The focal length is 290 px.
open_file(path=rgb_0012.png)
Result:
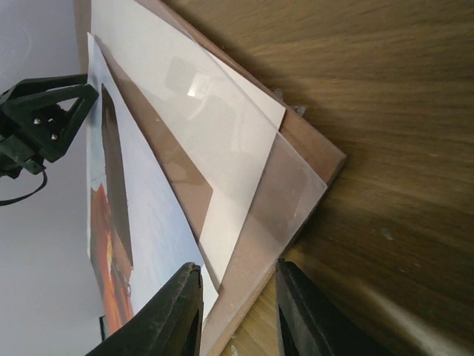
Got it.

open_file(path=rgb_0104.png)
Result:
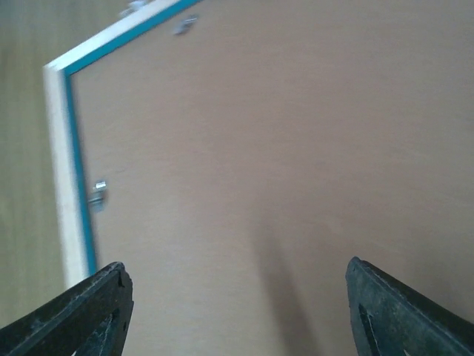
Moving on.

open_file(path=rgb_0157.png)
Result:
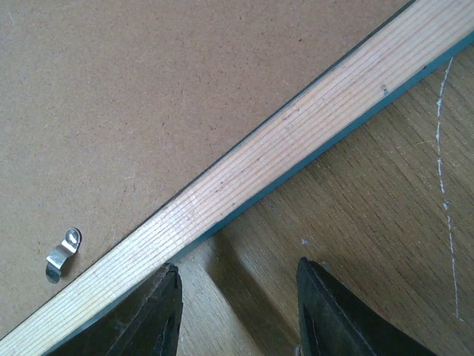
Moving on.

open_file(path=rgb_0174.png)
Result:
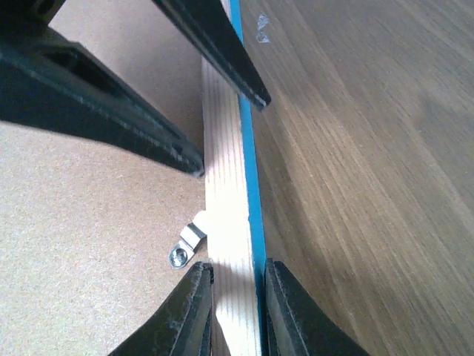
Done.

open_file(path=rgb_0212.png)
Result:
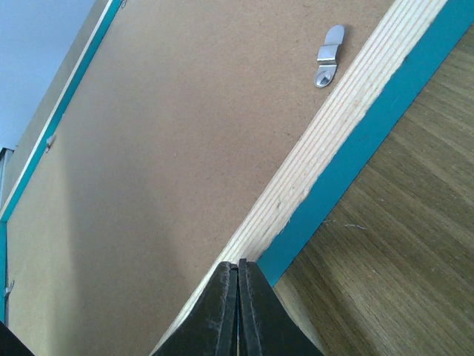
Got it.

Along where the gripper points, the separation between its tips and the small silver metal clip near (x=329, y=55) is 6 centimetres.
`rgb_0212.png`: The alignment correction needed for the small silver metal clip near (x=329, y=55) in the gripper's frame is 4 centimetres right and 6 centimetres up.
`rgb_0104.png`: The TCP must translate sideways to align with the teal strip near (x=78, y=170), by 12 centimetres left.
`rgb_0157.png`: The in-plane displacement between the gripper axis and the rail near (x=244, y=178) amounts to 0 centimetres right and 3 centimetres up.
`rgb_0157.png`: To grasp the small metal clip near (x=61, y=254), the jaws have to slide left.
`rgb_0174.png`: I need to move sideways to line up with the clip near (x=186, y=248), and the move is 2 centimetres left.
